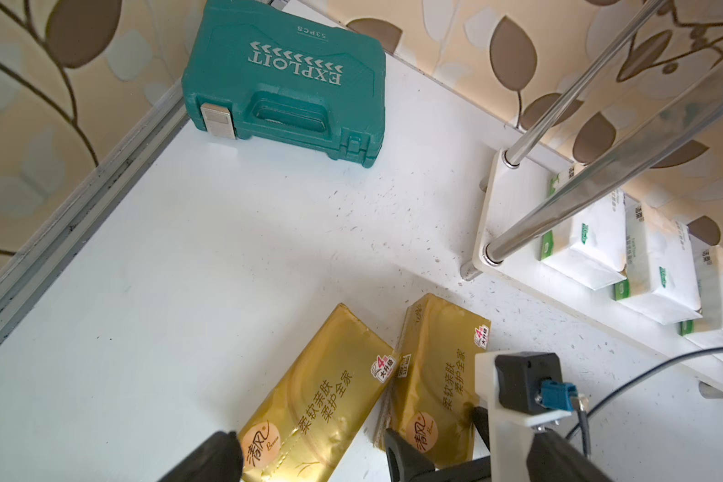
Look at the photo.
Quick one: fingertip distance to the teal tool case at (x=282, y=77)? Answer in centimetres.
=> 43.0 cm
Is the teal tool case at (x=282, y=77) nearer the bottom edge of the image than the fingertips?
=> no
